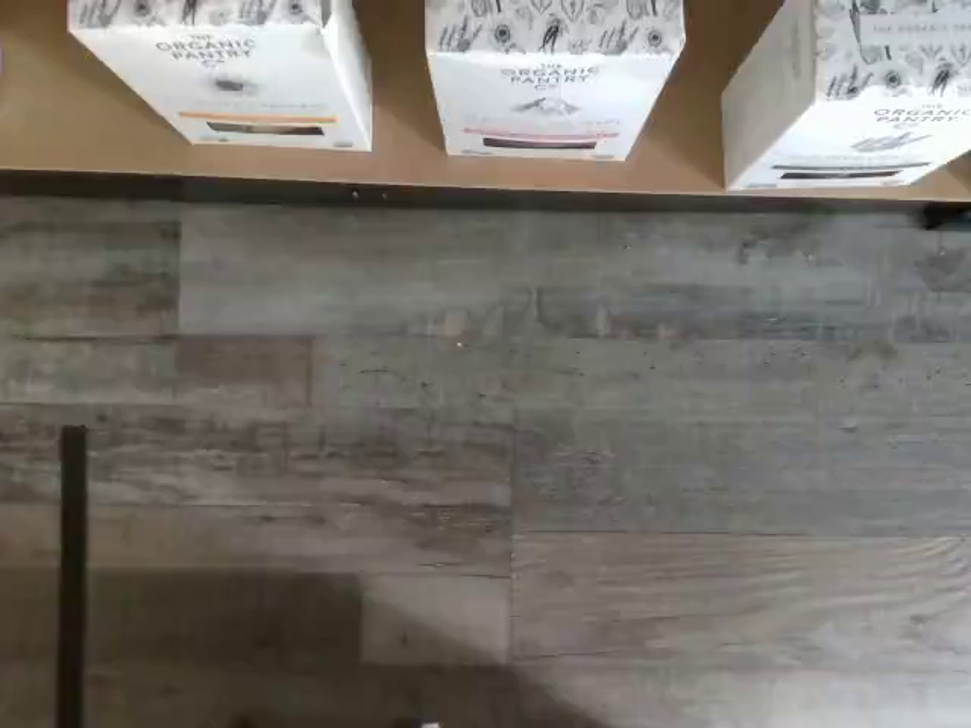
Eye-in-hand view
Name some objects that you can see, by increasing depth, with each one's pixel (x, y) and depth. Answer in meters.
white cardboard box: [833, 93], 0.428 m
white cardboard box: [569, 79], 0.460 m
white cardboard box: [282, 73], 0.480 m

